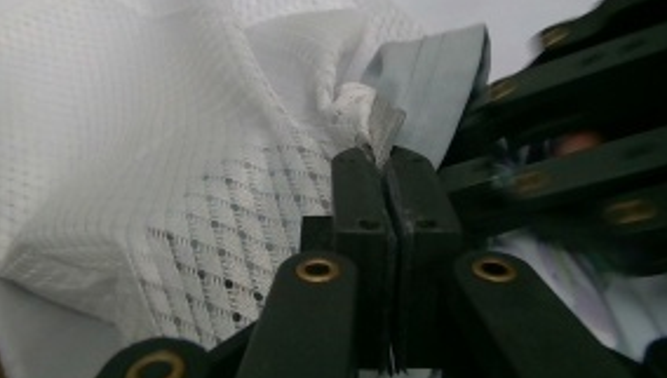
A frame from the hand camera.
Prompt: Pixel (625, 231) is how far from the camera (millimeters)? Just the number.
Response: 89

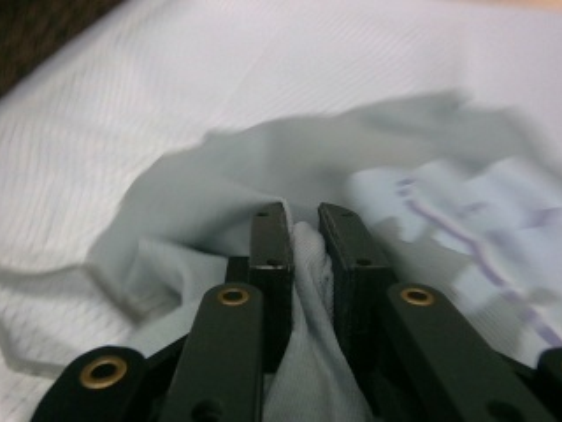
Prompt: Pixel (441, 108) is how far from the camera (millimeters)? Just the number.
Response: 250

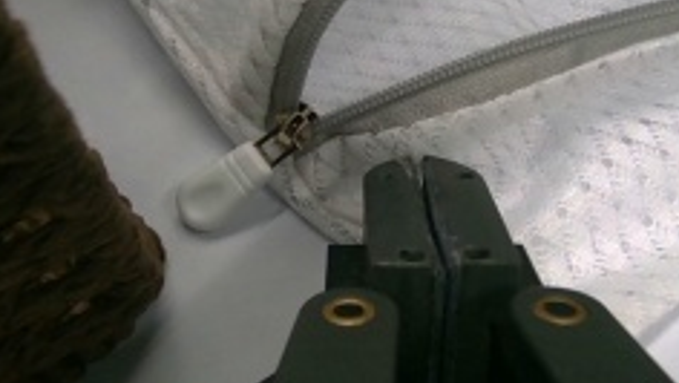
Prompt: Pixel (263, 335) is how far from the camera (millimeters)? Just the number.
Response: 107

